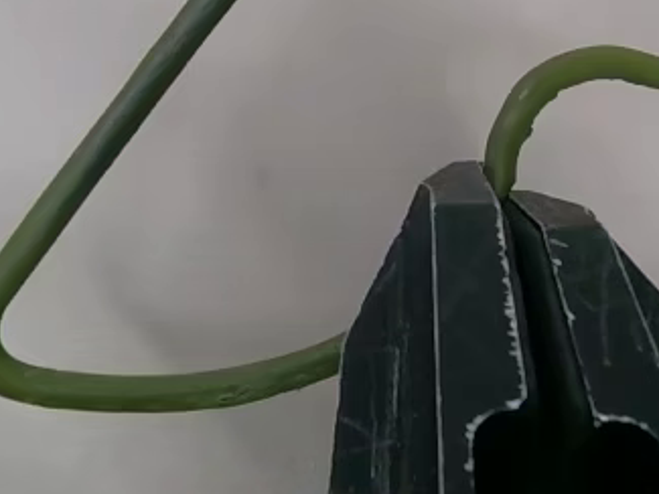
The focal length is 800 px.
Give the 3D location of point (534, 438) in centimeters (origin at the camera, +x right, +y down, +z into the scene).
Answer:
(1.6, 1.5, 6.2)

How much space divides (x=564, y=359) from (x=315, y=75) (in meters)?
0.081

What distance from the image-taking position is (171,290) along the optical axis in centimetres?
12.3

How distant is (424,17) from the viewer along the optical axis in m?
0.140

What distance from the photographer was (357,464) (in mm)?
62

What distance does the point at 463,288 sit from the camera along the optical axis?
68 mm

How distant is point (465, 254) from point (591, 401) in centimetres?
1.8

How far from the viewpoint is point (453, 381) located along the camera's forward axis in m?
0.061

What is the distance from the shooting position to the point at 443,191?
0.081 metres

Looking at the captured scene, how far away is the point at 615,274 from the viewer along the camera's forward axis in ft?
0.227

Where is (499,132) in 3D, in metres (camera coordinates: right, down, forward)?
(0.020, -0.014, 0.093)

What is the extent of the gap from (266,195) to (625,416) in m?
0.080

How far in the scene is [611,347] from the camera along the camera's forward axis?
63mm

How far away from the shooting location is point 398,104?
0.139 metres

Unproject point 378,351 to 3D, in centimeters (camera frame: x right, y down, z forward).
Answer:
(0.4, 0.9, 6.8)
